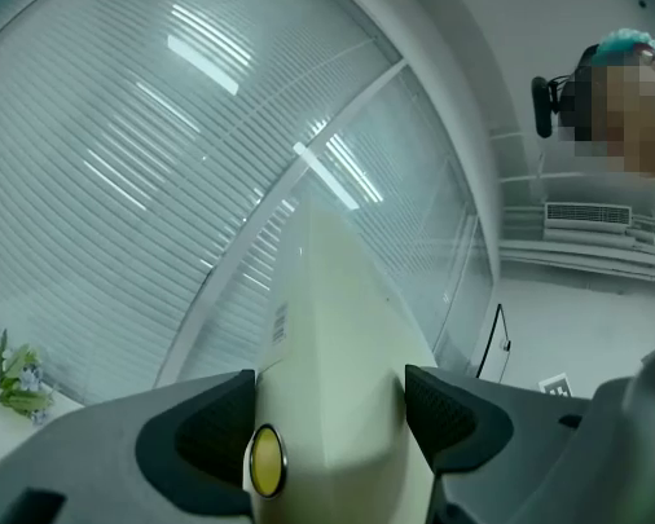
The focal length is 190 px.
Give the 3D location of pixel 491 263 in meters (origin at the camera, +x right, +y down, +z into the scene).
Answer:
(1.583, -0.007, 1.576)

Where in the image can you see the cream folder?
[337,330]

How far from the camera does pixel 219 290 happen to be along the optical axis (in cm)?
38.0

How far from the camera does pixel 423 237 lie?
32.42 inches

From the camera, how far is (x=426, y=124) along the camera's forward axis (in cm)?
81.8

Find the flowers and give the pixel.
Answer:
(18, 375)

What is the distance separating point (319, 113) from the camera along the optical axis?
1.569 ft

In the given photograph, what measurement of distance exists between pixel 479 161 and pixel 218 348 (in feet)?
6.506

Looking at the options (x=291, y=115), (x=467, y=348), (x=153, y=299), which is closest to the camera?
(x=153, y=299)

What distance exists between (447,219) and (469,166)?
1.783 ft

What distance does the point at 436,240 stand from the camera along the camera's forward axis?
0.898 metres

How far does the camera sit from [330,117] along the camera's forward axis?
1.633 feet

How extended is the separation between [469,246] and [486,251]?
51.7cm

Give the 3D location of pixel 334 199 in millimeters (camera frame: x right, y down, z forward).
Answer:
(20, -176, 540)

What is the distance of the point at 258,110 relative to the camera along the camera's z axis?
38.8 cm

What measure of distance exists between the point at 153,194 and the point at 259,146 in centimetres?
24.7

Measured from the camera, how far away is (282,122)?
0.426 metres

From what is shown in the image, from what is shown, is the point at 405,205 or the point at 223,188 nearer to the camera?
the point at 223,188

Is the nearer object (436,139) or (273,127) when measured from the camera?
(273,127)
